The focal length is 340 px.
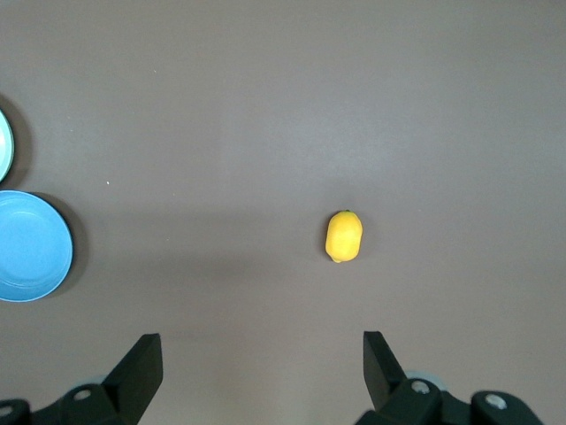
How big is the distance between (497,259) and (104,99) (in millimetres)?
762

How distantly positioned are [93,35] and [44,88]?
0.125 metres

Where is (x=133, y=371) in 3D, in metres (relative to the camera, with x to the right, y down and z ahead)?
(-0.054, 0.056, 0.121)

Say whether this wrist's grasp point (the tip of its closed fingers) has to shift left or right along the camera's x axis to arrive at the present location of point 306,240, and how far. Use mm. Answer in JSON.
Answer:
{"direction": "right", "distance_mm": 49}

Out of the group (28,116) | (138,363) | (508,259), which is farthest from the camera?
(508,259)

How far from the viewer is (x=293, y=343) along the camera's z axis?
64.6 cm

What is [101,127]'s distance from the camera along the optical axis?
592 millimetres

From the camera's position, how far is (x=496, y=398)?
0.095 meters

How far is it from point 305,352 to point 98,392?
59.0cm

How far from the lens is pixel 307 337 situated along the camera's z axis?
645 millimetres

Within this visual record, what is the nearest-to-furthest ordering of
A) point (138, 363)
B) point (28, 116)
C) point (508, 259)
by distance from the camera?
point (138, 363) < point (28, 116) < point (508, 259)

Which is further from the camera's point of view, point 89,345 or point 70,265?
point 89,345

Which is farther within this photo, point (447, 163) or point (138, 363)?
point (447, 163)

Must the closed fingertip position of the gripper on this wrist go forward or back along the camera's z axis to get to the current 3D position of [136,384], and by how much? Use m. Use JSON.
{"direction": "back", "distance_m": 0.040}

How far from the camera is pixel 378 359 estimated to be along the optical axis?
12.4 cm

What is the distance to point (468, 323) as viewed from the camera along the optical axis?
645 millimetres

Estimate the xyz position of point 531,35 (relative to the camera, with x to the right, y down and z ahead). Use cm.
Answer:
(42.3, -30.5, 58.2)

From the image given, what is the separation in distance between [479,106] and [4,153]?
820mm

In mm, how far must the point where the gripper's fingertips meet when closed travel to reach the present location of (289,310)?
489

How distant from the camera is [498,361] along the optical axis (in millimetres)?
656

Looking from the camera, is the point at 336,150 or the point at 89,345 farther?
the point at 89,345

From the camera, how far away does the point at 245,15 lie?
0.573 metres

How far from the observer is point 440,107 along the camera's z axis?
59.5 cm

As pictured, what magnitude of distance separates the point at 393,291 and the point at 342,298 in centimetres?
9.7

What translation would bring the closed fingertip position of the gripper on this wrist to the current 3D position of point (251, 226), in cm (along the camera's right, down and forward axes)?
(-5.0, -3.8, 45.4)

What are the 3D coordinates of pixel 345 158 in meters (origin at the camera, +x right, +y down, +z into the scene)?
(0.106, -0.097, 0.604)

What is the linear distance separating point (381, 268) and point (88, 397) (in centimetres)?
58.1
